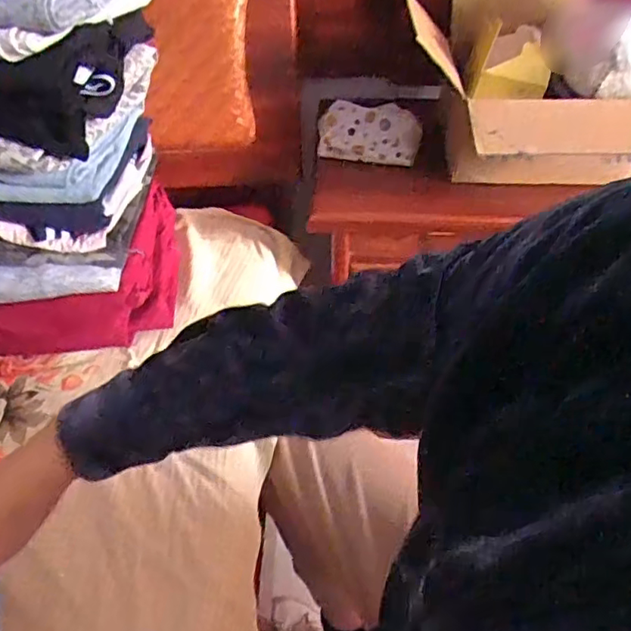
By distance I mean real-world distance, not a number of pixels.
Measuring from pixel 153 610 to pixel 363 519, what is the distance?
0.206 m

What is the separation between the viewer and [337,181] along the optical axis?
2.415 feet

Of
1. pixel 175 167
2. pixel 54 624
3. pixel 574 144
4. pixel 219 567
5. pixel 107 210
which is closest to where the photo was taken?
pixel 54 624

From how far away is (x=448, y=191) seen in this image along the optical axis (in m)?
0.723

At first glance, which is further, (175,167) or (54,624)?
(175,167)

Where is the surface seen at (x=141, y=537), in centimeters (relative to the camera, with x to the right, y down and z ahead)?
(-15.6, 19.9, 52.3)

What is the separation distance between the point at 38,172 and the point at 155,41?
0.768 ft

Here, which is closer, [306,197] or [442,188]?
[442,188]

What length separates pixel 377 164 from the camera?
2.427 feet

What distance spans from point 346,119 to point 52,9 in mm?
365

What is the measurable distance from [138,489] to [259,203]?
18.04 inches

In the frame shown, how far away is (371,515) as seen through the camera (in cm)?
57.5

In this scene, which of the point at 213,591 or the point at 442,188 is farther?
the point at 442,188

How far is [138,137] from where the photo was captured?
708mm

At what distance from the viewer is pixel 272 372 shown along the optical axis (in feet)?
1.314

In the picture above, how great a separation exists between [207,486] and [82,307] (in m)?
0.249

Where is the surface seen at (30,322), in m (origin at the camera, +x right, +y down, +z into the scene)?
(-0.321, 0.008, 0.660)

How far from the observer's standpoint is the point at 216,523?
54.8cm

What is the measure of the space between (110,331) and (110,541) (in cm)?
25.5

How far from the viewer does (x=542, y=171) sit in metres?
0.700

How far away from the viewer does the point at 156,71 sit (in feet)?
2.389

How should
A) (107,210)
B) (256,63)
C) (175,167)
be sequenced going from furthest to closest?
(256,63) → (175,167) → (107,210)

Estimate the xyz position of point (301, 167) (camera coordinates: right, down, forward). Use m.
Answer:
(-0.019, -0.200, 0.790)
